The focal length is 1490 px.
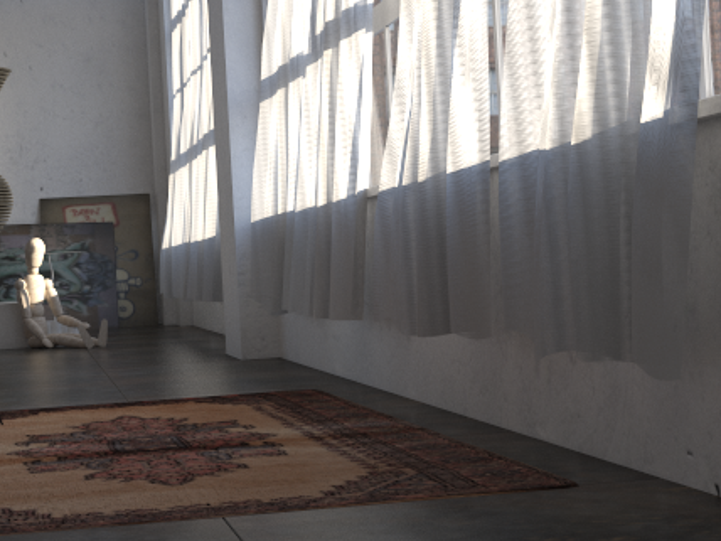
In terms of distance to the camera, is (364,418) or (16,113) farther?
(16,113)

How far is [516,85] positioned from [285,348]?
5.04 meters

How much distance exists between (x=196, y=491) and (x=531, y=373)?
1.23 metres

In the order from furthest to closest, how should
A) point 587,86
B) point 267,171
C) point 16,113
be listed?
point 16,113 → point 267,171 → point 587,86

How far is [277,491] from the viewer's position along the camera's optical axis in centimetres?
369

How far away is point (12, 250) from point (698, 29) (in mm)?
12867

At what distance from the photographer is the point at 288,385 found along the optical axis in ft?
22.7

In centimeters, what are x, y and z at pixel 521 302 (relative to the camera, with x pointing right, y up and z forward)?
(41, -8, 388)

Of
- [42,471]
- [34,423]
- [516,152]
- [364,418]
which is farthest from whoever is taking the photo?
[34,423]

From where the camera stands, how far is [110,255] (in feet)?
50.5

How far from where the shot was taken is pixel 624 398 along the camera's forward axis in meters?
3.83

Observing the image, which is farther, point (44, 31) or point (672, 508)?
point (44, 31)

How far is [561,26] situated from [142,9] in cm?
1251

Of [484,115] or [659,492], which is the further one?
[484,115]

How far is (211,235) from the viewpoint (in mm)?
10670

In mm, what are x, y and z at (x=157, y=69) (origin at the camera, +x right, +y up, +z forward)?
(-2102, 2073, 15279)

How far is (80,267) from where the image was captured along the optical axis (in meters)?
15.3

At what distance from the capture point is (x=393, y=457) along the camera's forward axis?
165 inches

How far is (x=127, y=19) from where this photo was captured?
15576 millimetres

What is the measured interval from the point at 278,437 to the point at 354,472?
92 centimetres

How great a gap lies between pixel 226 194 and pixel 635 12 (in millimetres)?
6041

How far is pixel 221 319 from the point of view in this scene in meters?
12.6

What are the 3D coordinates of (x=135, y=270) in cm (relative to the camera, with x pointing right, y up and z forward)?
(-235, 0, 1544)
